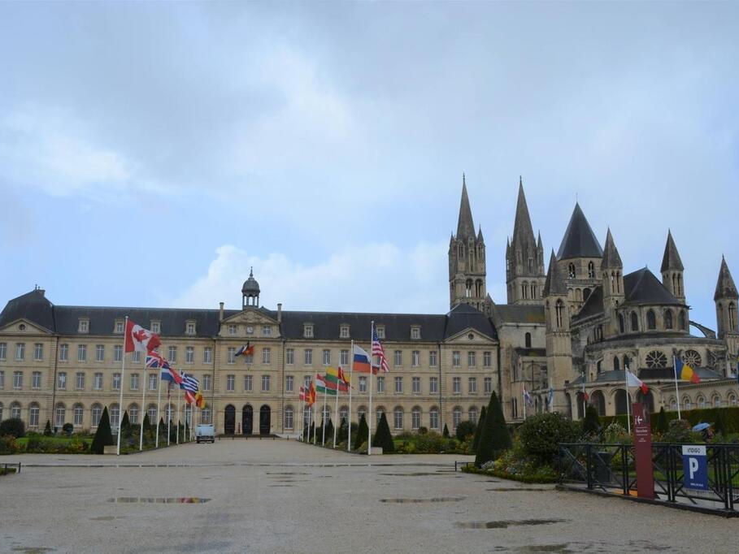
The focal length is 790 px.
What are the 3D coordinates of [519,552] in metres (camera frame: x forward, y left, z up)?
(9.21, -1.74, -3.20)

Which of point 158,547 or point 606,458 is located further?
point 606,458

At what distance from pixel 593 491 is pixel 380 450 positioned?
21.6 metres

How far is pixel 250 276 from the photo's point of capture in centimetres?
7737

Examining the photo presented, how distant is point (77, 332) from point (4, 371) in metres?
7.02

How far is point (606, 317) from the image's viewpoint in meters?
79.3

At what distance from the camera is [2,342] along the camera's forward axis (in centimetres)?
7013

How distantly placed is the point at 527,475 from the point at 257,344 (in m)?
56.8

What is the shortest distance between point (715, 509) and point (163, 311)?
68.0 metres

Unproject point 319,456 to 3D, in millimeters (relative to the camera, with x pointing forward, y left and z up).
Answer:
(34739, 2187, -7936)

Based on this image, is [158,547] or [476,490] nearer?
[158,547]

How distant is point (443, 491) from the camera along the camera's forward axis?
17.0m

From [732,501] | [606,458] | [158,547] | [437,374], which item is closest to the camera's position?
[158,547]

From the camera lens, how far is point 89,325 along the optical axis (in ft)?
240

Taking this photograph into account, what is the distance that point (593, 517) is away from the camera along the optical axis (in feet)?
41.5

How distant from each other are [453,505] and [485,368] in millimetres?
64454

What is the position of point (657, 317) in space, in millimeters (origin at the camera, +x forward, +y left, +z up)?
(73764, -26642, -3734)

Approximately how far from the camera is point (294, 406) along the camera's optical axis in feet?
243

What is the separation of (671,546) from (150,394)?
67.3 m

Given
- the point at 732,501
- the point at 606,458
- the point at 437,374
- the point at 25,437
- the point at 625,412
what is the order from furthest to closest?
the point at 437,374, the point at 625,412, the point at 25,437, the point at 606,458, the point at 732,501

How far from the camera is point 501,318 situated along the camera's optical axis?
79.2 meters

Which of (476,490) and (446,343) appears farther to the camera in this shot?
(446,343)

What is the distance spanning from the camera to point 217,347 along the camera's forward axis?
242ft
